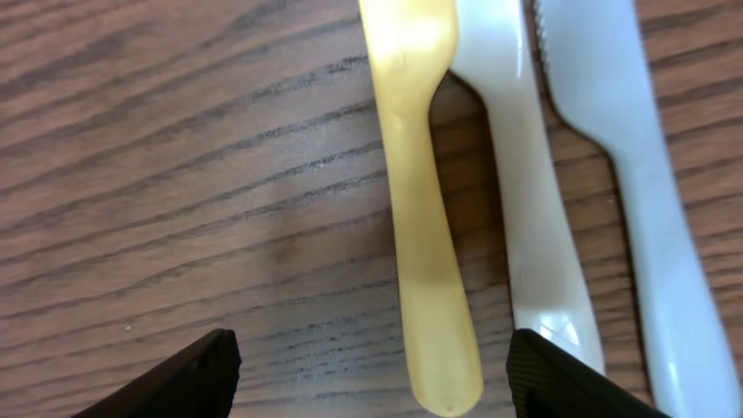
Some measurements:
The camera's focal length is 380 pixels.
Question: what in-plane offset gets the end effector aligned with the yellow plastic utensil seen at (424,233) in the wrist cam view
Use a full sentence.
Answer: To face the yellow plastic utensil seen at (424,233) head-on, the hand should translate 16 mm right and 20 mm up.

Question: Suppose you drive the end effector forward by 50 mm. Would you still come up short of the yellow plastic utensil seen at (424,233)? (yes/no)
Answer: no

